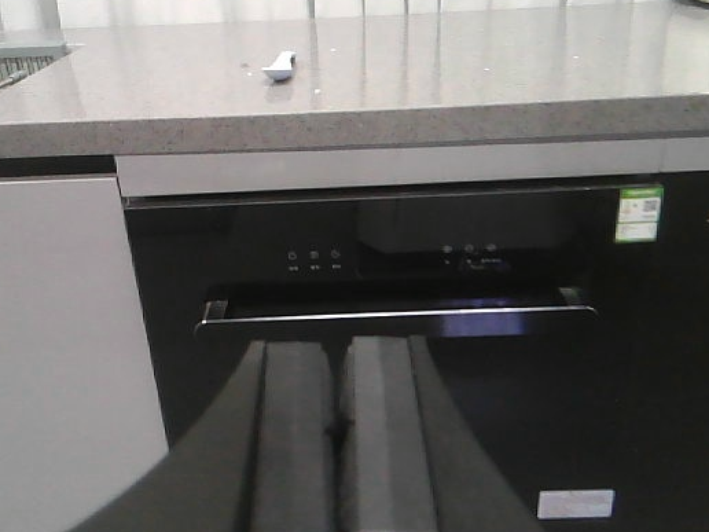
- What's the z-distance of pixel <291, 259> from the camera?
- The depth of pixel <291, 259> is 767 mm.
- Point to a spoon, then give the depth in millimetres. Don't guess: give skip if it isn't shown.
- <279, 65>, 820 mm
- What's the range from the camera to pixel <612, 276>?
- Pixel <612, 276> sits 791 mm from the camera.
